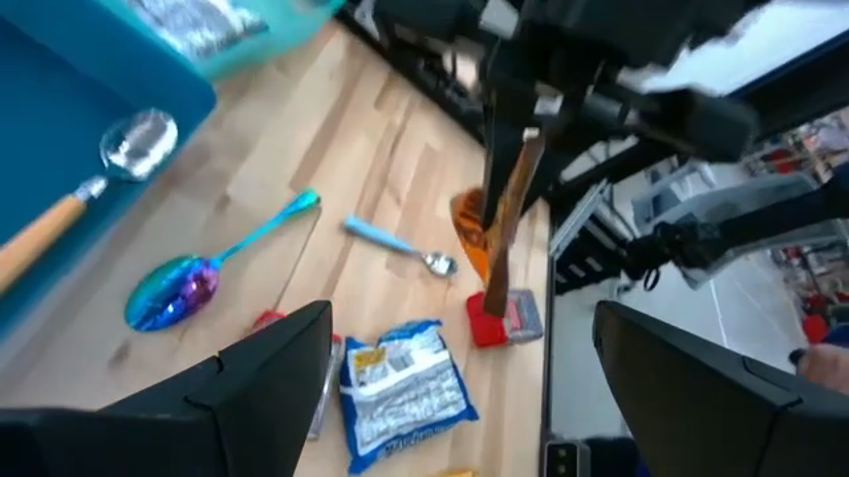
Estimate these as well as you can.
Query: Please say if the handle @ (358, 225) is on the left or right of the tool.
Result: left
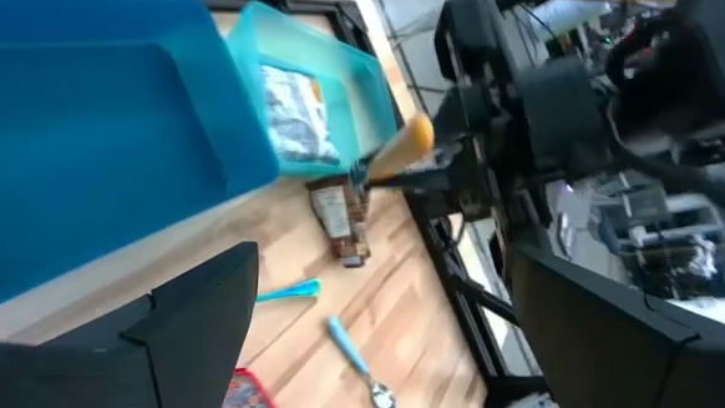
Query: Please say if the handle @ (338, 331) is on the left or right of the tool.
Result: left
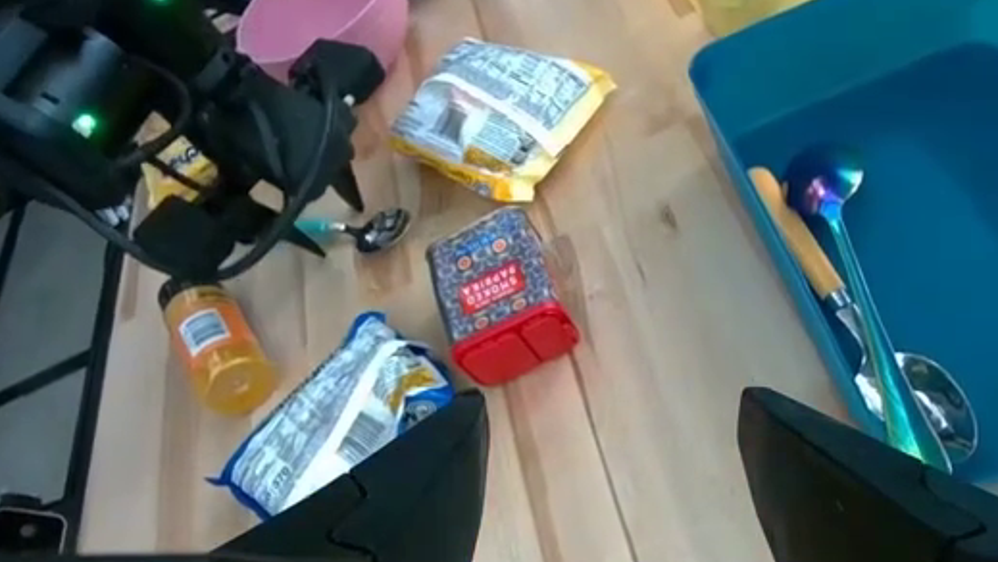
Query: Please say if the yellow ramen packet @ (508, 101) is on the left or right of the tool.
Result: left
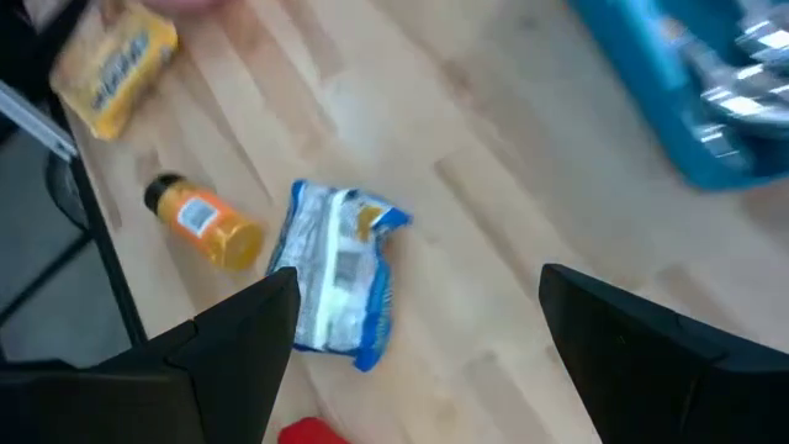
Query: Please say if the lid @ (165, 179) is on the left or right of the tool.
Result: left
